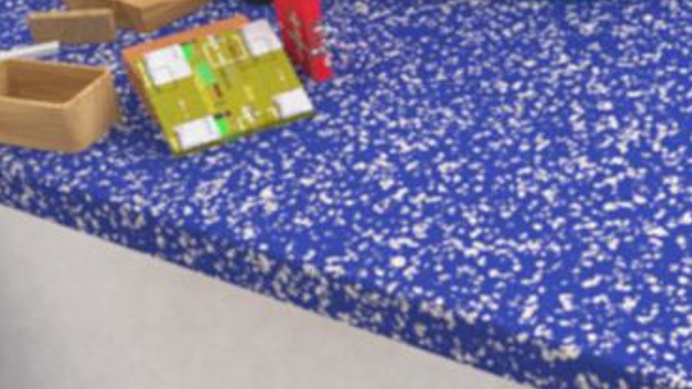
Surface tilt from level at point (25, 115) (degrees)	90°
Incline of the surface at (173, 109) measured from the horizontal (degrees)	25°
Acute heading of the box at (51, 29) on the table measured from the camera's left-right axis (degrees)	13°
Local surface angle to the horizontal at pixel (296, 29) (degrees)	89°
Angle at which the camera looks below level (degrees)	31°
